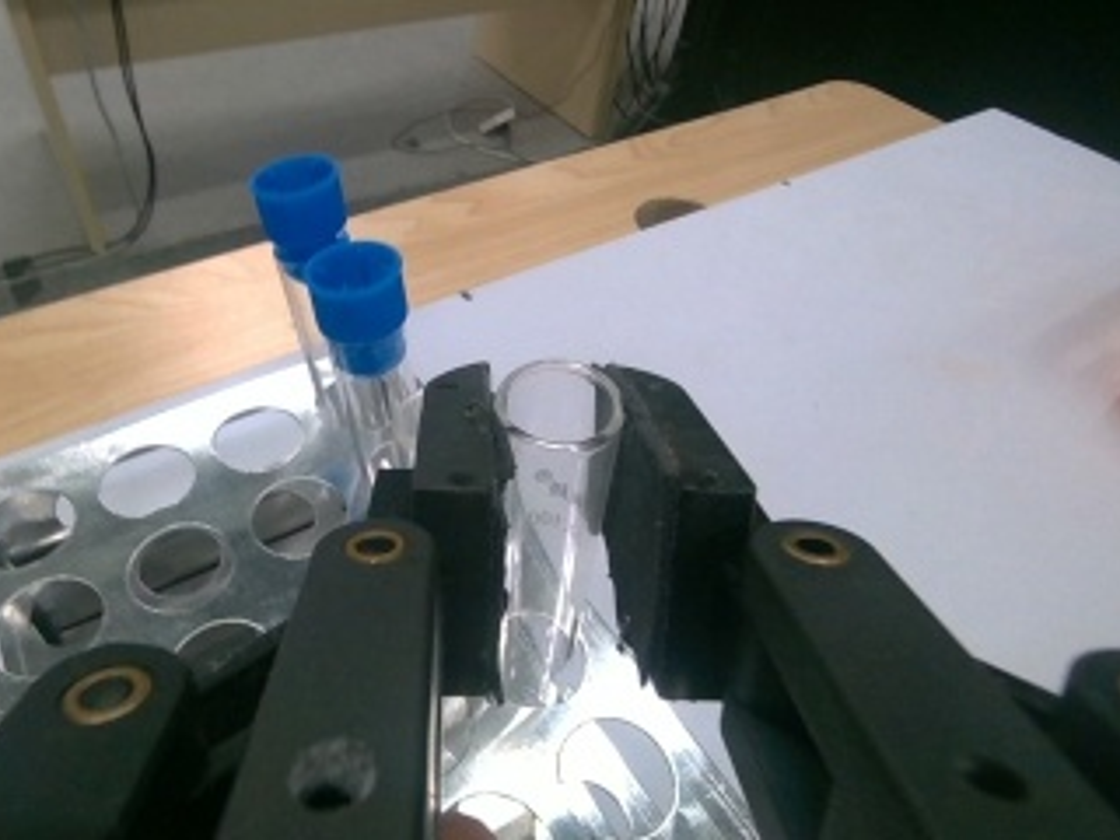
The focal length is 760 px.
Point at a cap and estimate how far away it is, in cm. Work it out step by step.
Pixel: (295, 183)
Edges: (260, 215), (339, 201)
Span in the image = √((339 - 260)² + (215 - 201)²) = 80 px
Real span ≈ 1.4 cm
Distance from the camera = focal length × real span / span in the image = 760 × 1.4 / 80 = 13.3 cm
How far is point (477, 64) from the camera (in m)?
2.12
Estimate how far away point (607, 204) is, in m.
0.41
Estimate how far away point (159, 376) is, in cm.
30.5
